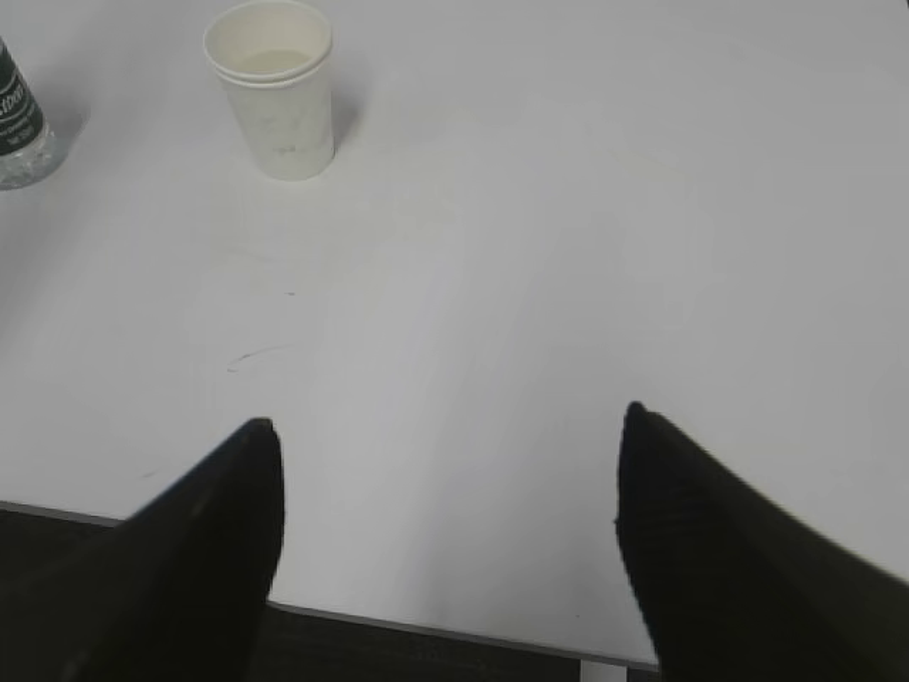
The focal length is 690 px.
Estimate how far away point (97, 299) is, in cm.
39.9
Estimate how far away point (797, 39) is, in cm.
55.7
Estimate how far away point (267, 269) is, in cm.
41.5
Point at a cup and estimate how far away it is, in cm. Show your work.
Pixel: (277, 87)
Endpoints: (227, 90), (330, 89)
Size in pixels = √((330 - 227)² + (90 - 89)²) = 103 px
Actual size ≈ 5.9 cm
Distance = focal length × actual size / size in pixels = 690 × 5.9 / 103 = 39.5 cm
